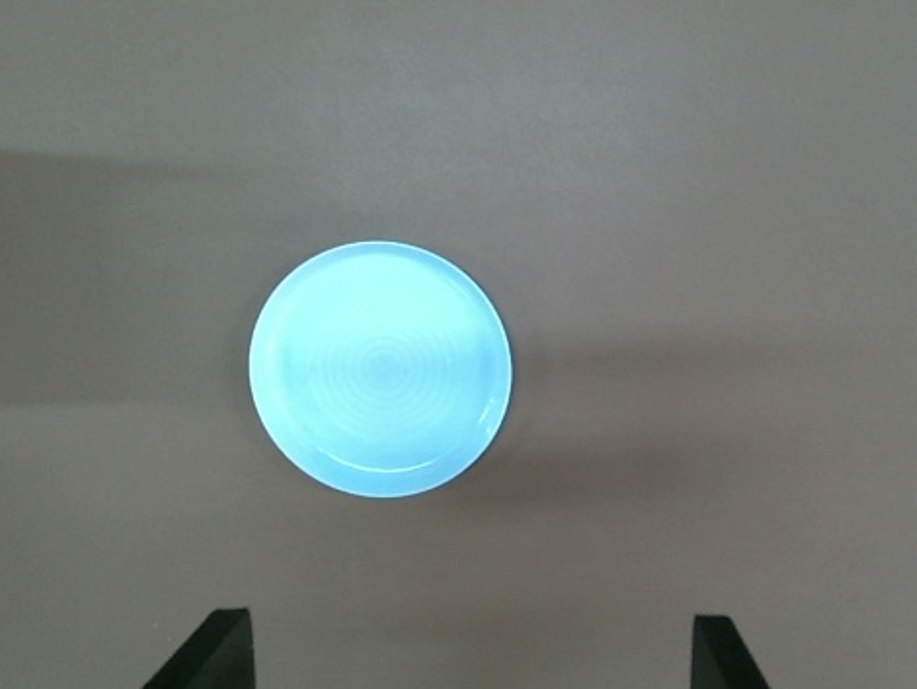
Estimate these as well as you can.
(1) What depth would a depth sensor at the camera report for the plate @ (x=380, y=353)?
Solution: 53.4 cm
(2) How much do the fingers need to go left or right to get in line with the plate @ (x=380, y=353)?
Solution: 9.2 cm to the left
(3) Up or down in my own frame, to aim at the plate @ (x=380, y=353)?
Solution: up
